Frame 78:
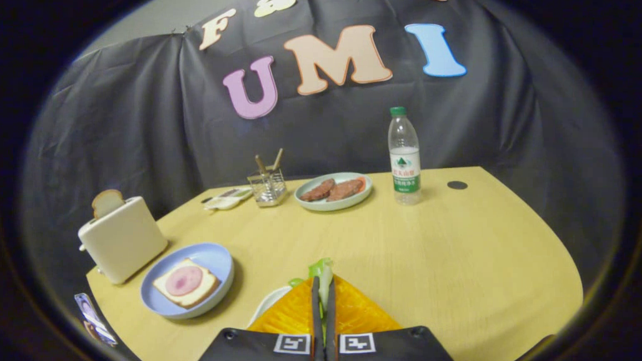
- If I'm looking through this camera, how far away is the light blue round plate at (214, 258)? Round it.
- about 0.31 meters
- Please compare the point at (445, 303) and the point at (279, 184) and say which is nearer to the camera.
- the point at (445, 303)
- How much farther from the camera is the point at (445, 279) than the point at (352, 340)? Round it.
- about 0.15 meters
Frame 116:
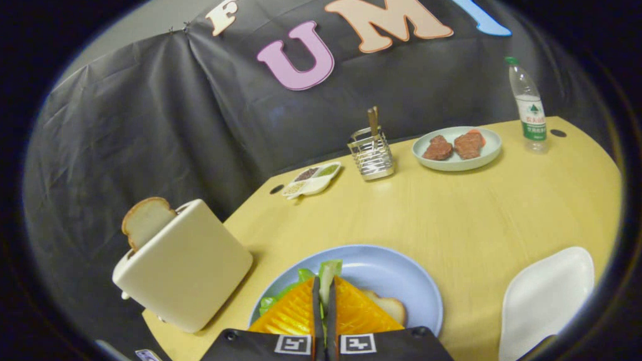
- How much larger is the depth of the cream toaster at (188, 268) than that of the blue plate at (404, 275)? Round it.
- about 0.05 meters
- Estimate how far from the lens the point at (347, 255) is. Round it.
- about 0.22 meters
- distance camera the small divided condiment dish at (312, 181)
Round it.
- about 0.55 meters
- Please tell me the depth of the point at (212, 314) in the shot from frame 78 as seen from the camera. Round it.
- about 0.20 meters
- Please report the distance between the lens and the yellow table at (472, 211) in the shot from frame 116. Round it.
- about 0.22 meters
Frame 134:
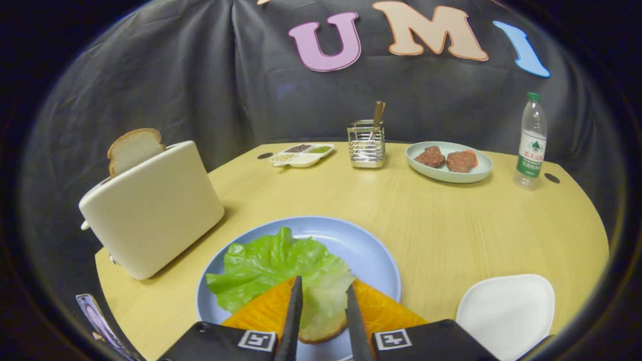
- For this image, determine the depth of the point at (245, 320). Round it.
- about 0.08 meters
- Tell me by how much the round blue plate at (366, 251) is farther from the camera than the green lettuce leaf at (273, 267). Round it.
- about 0.03 meters
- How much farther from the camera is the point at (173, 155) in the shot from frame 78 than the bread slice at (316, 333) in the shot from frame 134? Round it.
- 0.81 meters
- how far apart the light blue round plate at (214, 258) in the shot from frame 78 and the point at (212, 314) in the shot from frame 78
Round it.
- about 0.13 meters
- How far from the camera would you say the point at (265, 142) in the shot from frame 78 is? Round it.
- about 0.88 meters
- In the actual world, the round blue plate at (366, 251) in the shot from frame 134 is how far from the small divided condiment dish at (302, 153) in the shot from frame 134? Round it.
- about 0.41 meters
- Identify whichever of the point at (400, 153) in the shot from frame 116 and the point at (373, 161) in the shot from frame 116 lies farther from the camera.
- the point at (400, 153) in the shot from frame 116
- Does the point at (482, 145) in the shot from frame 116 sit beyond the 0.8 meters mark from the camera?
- no
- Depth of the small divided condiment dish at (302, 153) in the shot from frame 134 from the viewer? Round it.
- about 0.56 meters
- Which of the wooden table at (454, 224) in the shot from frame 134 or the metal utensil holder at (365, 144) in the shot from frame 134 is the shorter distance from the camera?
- the wooden table
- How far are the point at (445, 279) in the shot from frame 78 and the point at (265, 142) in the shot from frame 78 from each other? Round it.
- about 0.87 meters
